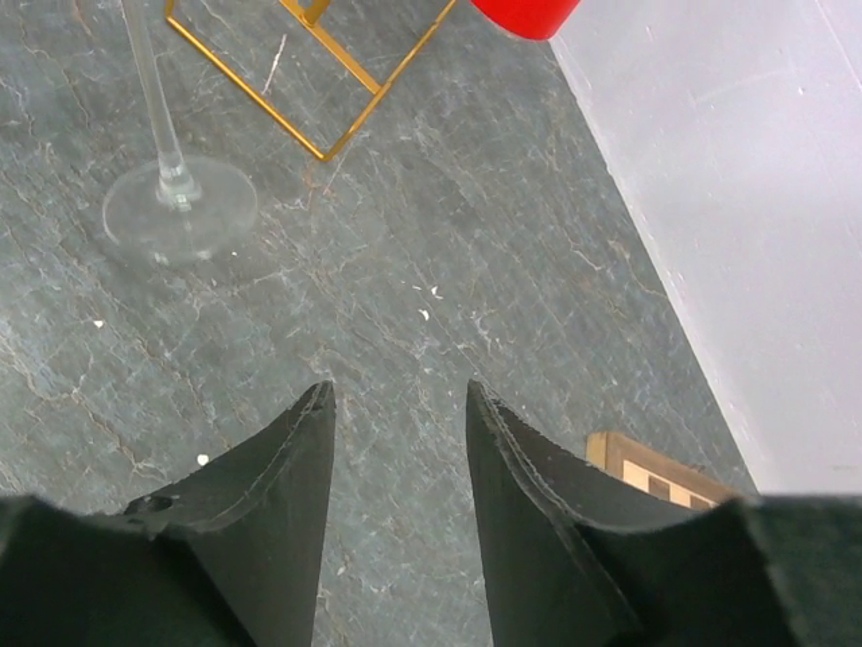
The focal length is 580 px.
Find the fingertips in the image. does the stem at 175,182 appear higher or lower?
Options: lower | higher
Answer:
higher
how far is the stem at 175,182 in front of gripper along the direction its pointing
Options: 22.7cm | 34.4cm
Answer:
22.7cm
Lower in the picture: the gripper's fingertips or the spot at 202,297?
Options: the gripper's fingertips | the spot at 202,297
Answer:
the gripper's fingertips
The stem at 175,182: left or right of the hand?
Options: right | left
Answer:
left
